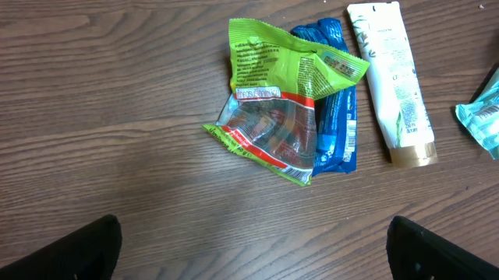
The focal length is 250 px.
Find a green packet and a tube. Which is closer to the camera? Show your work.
Green packet: pixel (291, 70), depth ≈ 24.6 cm
Tube: pixel (375, 16), depth ≈ 31.6 cm
Depths: 24.6 < 31.6
Closer: green packet
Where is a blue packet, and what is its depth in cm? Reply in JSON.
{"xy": [337, 127], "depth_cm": 28.0}
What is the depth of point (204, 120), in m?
0.29
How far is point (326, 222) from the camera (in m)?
0.31
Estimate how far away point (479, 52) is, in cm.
36.1
